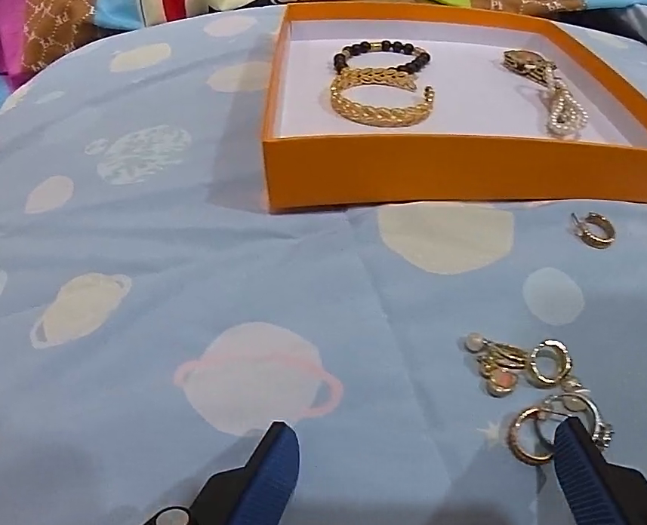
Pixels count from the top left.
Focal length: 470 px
what is distance of the orange box seen at <476, 172> to the camera
In mm, please. Leave out the unit.

177

What's the depth to the pale blue planet-print sheet seen at <137, 296>, in mm? Leave out the unit.

164

What's the z-distance of the spot at pixel <211, 45> from the camera, in mm? Leave out the unit.

332

For the spot at pixel <294, 239> and the spot at pixel <635, 494>, which is farther from the camera?

spot at pixel <294, 239>

